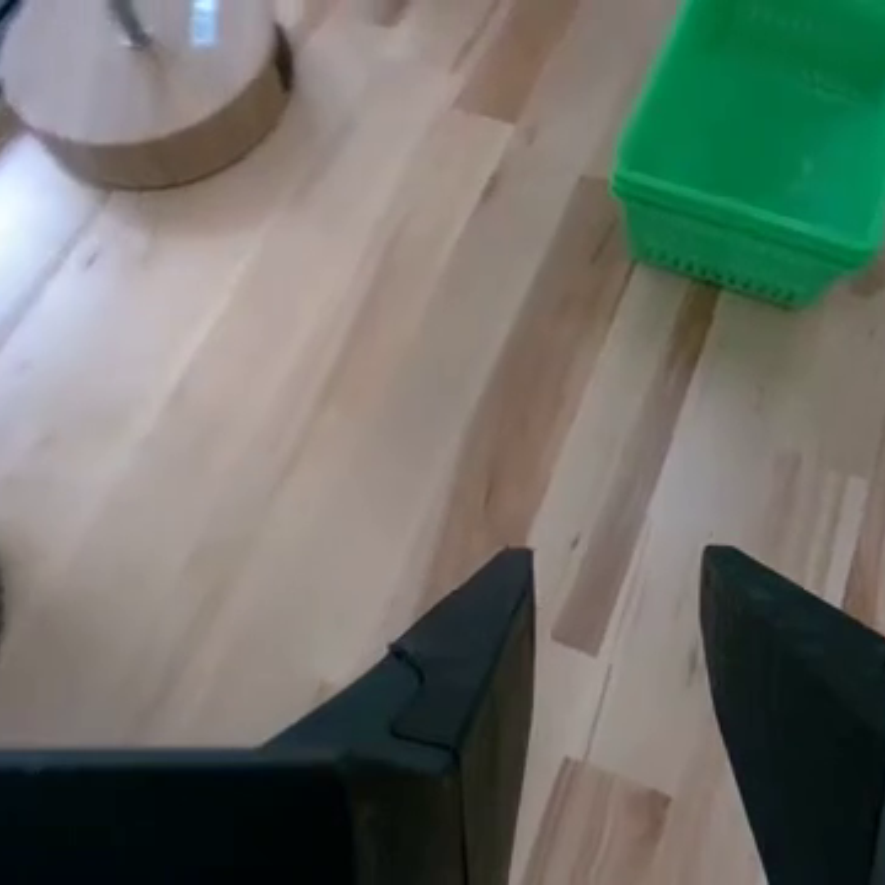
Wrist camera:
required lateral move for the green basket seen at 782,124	right
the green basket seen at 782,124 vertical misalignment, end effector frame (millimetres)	up 74
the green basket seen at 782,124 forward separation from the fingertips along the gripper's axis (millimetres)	363
